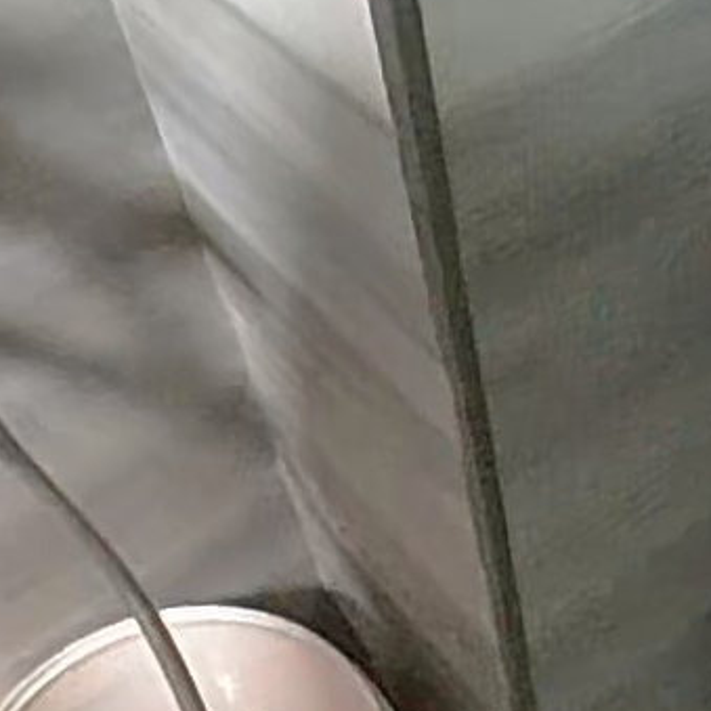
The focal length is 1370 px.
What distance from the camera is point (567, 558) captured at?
100.1 cm

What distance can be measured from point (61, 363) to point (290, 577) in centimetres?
33.0

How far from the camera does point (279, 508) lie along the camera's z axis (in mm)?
1106

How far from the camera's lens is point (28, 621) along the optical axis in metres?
1.001

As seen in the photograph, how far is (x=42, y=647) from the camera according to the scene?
102.0 centimetres

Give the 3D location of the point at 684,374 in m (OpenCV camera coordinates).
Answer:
(0.210, 0.012, 0.858)

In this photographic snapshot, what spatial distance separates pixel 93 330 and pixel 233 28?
308mm

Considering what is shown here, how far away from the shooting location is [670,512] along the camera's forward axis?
95.6 cm

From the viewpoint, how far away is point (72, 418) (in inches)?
38.81

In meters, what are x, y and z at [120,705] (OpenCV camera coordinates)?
(-0.181, 0.273, 1.074)

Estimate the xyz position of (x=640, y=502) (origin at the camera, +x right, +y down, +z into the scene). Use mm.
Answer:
(202, 104, 949)

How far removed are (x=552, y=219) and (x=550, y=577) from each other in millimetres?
350

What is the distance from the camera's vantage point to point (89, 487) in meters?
1.057

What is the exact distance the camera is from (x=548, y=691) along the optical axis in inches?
43.02

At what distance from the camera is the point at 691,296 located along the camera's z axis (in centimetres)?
80.9
